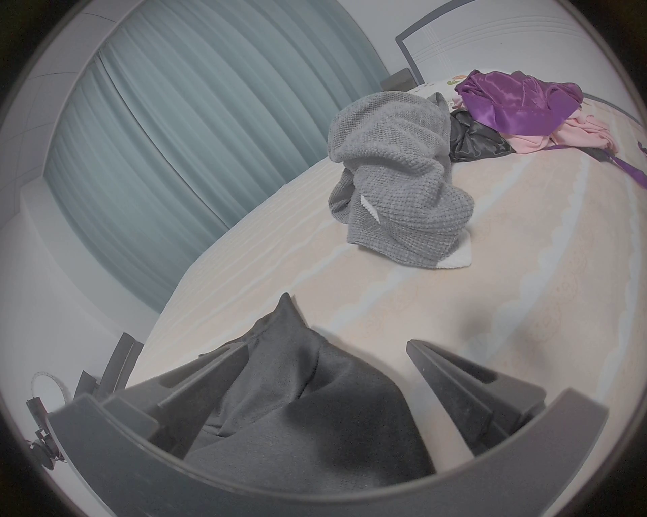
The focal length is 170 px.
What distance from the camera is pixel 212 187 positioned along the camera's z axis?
1.092 metres

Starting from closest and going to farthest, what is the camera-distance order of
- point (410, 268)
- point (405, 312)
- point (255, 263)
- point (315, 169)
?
point (405, 312), point (410, 268), point (255, 263), point (315, 169)

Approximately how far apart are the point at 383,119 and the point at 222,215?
138.5 centimetres

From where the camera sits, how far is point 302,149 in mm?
1083

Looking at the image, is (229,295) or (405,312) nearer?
(405,312)

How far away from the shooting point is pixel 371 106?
0.157 meters

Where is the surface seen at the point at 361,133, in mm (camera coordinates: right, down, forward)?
(37, -119, 141)

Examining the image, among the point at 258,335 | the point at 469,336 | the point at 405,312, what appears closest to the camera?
the point at 469,336

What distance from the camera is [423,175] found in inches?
3.88

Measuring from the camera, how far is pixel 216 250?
2.417ft

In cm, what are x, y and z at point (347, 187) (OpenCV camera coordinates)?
(3.3, -9.7, 22.8)

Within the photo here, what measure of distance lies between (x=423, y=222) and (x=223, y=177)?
1367 millimetres

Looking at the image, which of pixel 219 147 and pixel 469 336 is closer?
pixel 469 336

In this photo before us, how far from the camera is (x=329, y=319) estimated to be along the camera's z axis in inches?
5.31

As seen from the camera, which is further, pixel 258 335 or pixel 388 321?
pixel 258 335

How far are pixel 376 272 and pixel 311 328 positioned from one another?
0.071 m

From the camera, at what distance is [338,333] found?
12.2cm

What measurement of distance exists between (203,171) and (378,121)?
136.0 centimetres

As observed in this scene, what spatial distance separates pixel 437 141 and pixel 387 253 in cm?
13.8

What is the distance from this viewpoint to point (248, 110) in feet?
2.864

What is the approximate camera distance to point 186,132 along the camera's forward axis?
2.752 feet

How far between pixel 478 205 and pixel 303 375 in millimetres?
201

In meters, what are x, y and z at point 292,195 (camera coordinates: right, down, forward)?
(-0.103, -0.216, 0.569)
